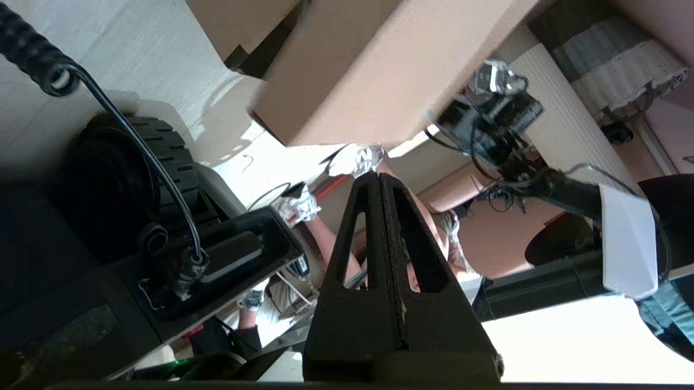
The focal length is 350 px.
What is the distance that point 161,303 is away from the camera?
336 mm

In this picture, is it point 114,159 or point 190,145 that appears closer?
point 114,159

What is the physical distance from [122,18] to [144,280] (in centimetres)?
24.2

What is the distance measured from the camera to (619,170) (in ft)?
3.747

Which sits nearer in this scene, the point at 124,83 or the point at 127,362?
the point at 127,362

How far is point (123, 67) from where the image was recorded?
0.364 meters

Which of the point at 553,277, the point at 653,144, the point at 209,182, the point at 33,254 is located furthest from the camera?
the point at 653,144

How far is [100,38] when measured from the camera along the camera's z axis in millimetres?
316

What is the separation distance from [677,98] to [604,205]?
1248 mm

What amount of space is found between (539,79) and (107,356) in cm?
132.8

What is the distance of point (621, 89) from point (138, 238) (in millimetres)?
1424

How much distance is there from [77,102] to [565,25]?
1412 mm

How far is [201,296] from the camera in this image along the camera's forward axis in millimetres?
368

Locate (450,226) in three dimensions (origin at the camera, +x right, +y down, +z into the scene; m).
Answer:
(0.487, 0.119, 1.666)

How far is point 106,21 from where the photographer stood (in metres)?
0.306

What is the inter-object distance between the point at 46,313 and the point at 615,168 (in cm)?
142.3

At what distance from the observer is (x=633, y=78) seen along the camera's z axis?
1.122 m

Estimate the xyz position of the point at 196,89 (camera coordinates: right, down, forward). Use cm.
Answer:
(-20.6, -15.2, 47.9)

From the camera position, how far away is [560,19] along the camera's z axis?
1196 millimetres

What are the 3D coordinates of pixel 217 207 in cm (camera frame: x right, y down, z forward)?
(-19.2, 0.9, 51.9)

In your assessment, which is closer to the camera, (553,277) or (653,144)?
(553,277)

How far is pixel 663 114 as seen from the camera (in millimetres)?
1289

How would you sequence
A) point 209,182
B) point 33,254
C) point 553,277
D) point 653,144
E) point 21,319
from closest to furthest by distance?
1. point 21,319
2. point 33,254
3. point 553,277
4. point 209,182
5. point 653,144
